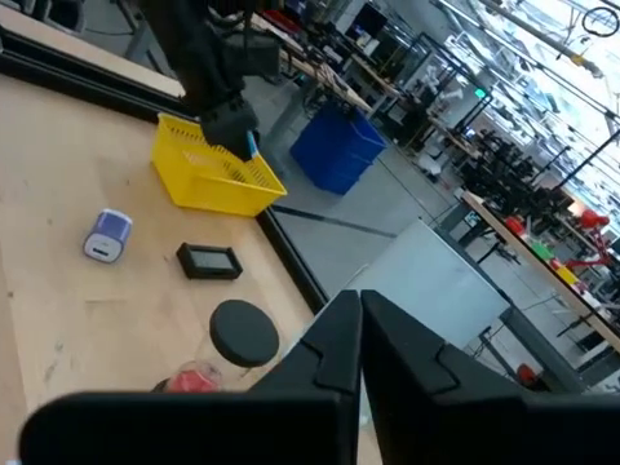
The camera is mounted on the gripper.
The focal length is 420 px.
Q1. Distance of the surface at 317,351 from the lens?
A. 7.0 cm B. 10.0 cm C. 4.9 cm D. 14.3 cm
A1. A

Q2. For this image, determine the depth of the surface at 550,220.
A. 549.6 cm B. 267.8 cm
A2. B

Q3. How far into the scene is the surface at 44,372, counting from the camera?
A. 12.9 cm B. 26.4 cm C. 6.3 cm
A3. B

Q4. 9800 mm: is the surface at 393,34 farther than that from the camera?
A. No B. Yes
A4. A

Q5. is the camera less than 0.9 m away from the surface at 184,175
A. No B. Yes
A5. B

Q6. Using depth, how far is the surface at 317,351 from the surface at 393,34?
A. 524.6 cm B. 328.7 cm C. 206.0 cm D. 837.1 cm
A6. A

